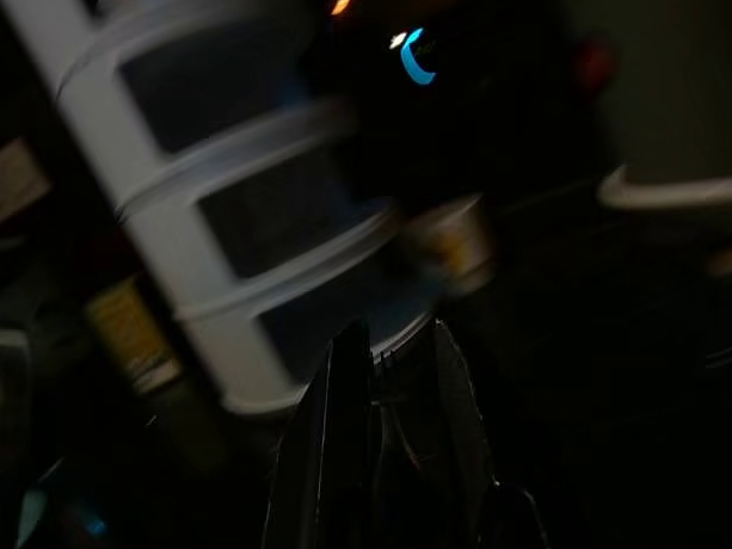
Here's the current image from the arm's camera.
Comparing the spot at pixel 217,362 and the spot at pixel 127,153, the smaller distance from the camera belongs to the spot at pixel 127,153.
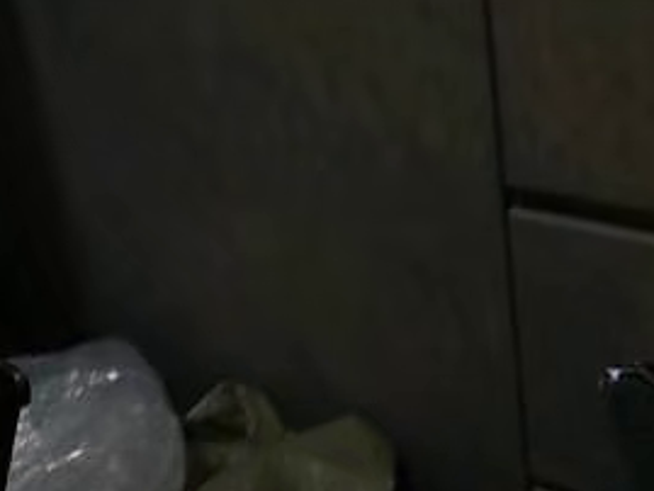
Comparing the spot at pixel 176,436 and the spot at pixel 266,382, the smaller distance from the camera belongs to the spot at pixel 176,436.
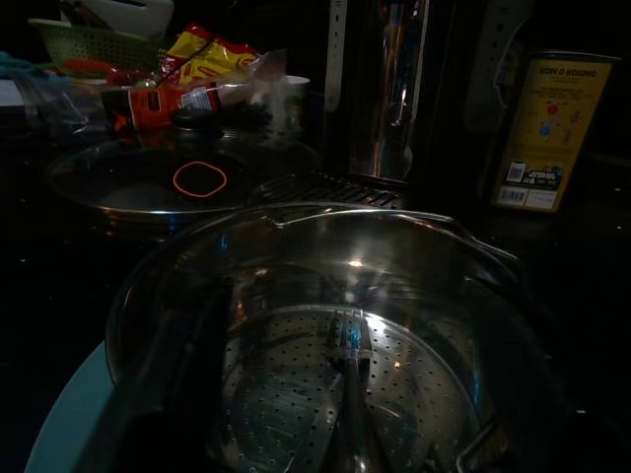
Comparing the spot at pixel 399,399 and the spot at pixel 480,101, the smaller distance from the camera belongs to the spot at pixel 399,399.
